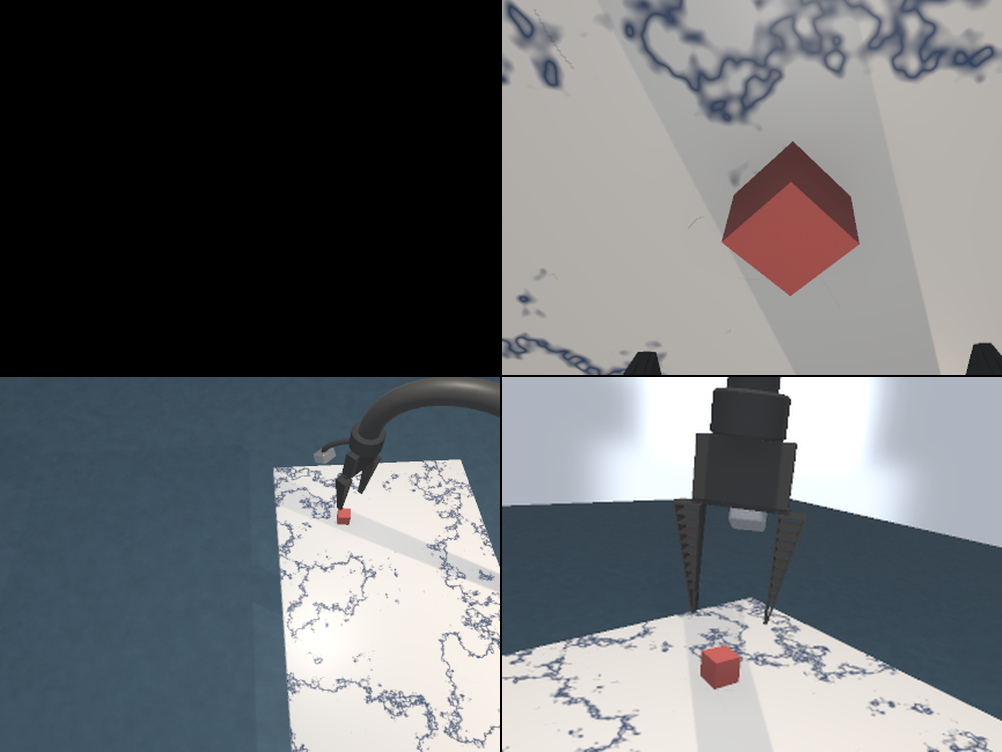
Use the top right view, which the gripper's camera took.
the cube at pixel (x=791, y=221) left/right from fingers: 0.006 metres to the left
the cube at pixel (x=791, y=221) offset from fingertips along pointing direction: 0.048 metres
